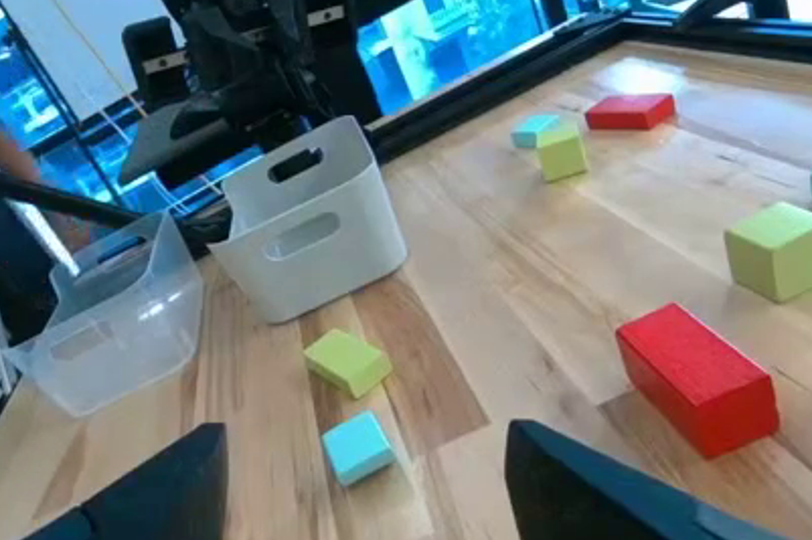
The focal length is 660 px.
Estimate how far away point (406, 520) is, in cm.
30.7
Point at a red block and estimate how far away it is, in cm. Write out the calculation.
Pixel: (693, 375)
Endpoints: (642, 318), (757, 438)
Size in the image = √((757 − 642)² + (438 − 318)²) = 166 px
True size ≈ 6.6 cm
Distance from the camera = focal length × true size / size in the image = 660 × 6.6 / 166 = 26.2 cm
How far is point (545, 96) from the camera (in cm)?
66.7
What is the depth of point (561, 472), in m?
0.09
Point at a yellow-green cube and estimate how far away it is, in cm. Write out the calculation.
Pixel: (782, 243)
Endpoints: (764, 209), (804, 290)
Size in the image = √((804 − 764)² + (290 − 209)²) = 90 px
True size ≈ 4.2 cm
Distance from the camera = focal length × true size / size in the image = 660 × 4.2 / 90 = 30.8 cm
